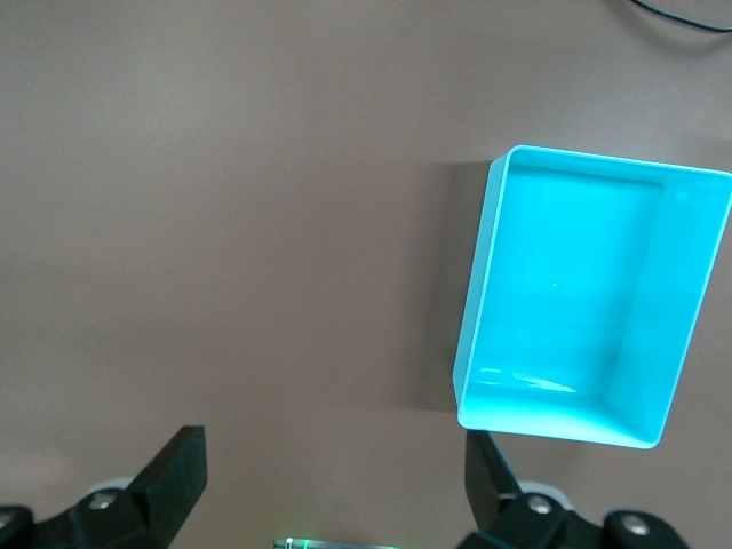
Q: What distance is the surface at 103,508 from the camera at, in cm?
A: 10.2
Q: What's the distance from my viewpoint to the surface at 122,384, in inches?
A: 24.4
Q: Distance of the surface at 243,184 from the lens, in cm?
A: 55.6
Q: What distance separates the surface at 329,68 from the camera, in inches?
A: 20.7
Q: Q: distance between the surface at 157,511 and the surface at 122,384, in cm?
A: 58.7
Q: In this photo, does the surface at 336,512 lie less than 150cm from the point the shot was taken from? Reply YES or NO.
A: YES
